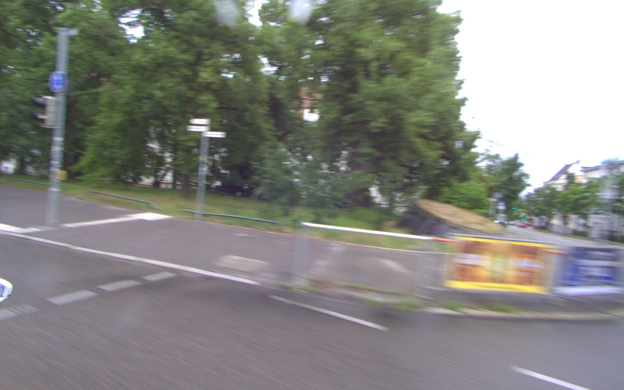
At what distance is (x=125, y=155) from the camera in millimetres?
12345

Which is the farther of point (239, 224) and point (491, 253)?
point (239, 224)

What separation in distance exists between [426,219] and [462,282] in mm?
6729

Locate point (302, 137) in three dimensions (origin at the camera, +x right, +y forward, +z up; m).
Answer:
(-0.65, 19.02, 3.76)

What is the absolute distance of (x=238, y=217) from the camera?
1058cm

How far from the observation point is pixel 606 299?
21.7 feet

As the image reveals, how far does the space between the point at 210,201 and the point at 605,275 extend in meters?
14.3

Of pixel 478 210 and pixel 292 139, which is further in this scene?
pixel 478 210

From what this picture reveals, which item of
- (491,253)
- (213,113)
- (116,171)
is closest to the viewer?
(491,253)

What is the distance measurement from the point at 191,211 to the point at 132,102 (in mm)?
4464

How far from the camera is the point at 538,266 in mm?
5576

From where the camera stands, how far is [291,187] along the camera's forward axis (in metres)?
10.7

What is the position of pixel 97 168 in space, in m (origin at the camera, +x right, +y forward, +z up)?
(-9.96, 14.78, 1.54)

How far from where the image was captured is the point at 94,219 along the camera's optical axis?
336 inches

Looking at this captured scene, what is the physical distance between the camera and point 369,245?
909 cm

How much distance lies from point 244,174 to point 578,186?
213 feet

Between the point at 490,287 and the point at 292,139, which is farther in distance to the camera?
the point at 292,139

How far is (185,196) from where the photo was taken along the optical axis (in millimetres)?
14878

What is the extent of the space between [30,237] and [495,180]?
143 feet

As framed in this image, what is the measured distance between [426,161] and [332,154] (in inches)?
130

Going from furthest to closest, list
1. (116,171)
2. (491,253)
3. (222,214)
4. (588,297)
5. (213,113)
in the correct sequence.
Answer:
(116,171), (213,113), (222,214), (588,297), (491,253)

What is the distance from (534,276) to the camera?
5596mm

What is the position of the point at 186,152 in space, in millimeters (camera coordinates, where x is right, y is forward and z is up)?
(-5209, 13148, 2037)
